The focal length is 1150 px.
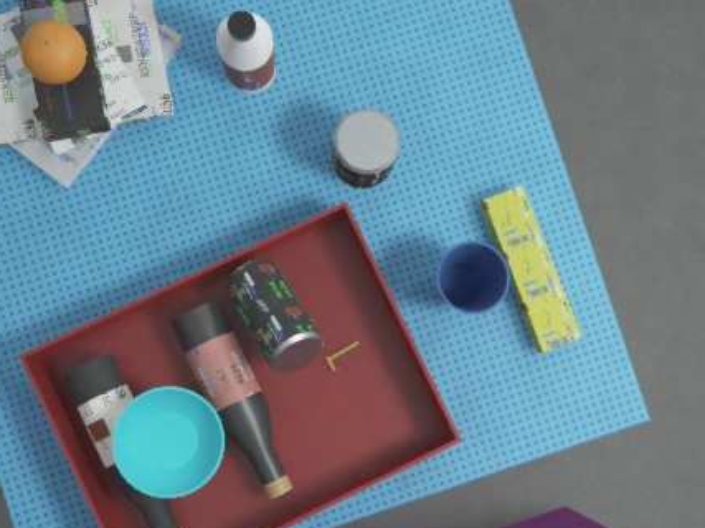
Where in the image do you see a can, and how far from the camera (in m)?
(273, 315), 1.243 m

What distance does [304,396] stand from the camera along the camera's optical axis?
1346mm

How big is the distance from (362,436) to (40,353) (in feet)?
1.25

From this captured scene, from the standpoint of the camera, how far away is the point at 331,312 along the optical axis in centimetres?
135.6

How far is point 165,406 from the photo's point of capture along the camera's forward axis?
50.45 inches

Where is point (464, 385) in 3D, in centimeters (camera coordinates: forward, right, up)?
(135.7, 13.4, -14.4)

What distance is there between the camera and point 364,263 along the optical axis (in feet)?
4.47

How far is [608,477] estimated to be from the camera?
2.15 m

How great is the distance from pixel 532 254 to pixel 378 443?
285mm

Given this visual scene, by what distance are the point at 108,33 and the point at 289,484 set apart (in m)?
0.56

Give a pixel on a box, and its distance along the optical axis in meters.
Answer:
(530, 269), 1.338 meters

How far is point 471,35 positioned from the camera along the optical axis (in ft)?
4.58

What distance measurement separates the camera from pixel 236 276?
4.209 feet

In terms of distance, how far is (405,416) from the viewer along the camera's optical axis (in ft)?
4.42

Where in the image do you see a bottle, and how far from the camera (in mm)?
(246, 51), 1239 mm

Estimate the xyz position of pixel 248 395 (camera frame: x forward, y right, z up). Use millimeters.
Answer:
(1289, -117, -147)
